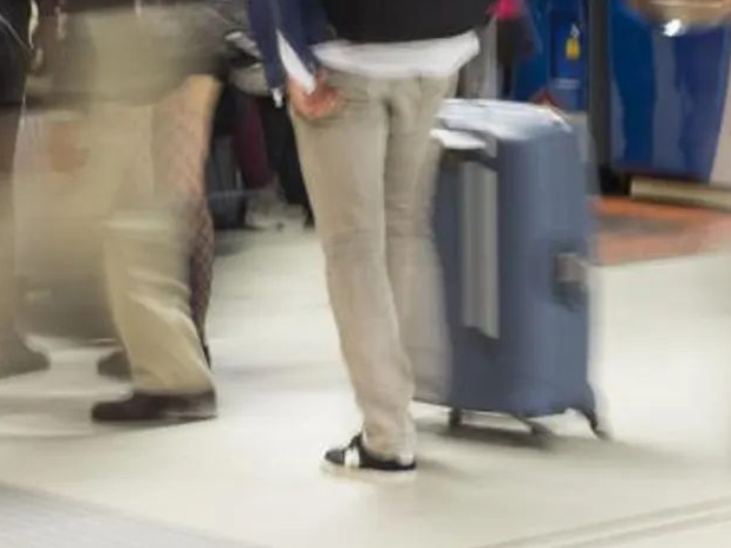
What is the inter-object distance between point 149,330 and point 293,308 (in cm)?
178

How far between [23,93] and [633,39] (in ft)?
12.7

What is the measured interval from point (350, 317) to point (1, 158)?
155 cm

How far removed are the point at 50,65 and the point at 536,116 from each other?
1194 millimetres

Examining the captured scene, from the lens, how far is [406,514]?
6.31 metres

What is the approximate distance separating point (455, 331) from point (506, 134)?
48 cm

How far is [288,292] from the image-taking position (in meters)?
9.35

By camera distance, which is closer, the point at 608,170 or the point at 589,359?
the point at 589,359

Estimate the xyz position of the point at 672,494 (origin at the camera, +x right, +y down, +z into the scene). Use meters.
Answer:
(0.66, 0.48, 6.44)

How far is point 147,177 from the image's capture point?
7057 millimetres

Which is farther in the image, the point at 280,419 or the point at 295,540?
the point at 280,419

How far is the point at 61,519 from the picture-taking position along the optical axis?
640cm

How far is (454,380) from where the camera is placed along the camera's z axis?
23.1ft

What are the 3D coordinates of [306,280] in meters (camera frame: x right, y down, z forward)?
(-0.19, 0.02, 9.60)

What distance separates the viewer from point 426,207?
6.61 m

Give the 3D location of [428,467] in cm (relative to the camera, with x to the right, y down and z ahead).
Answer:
(14, 43, 676)

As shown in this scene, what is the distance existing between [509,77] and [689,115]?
28.1 inches

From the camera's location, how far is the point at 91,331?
328 inches

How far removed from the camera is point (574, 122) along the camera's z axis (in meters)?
7.02

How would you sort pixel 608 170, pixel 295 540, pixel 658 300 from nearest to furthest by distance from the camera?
pixel 295 540
pixel 658 300
pixel 608 170

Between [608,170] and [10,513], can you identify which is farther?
[608,170]

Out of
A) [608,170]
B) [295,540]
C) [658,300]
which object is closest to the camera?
[295,540]

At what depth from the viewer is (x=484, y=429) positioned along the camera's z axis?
7150 mm
